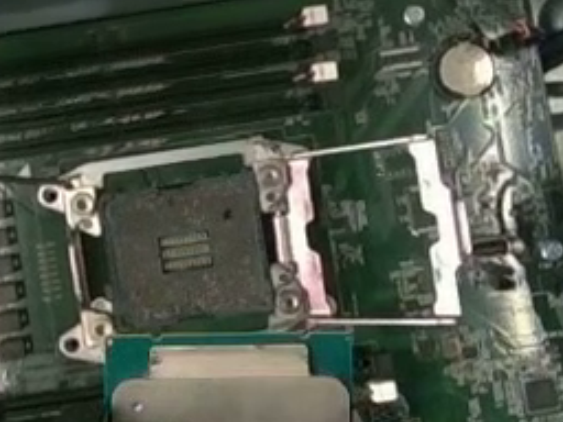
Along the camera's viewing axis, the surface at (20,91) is 12.5 inches out.
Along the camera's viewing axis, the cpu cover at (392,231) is 13.2 inches out.
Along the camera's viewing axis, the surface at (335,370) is 6.9 inches out.
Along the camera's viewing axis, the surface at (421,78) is 13.1 inches out.
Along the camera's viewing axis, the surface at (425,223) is 12.9 inches out.
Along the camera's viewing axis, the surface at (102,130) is 12.6 inches out.
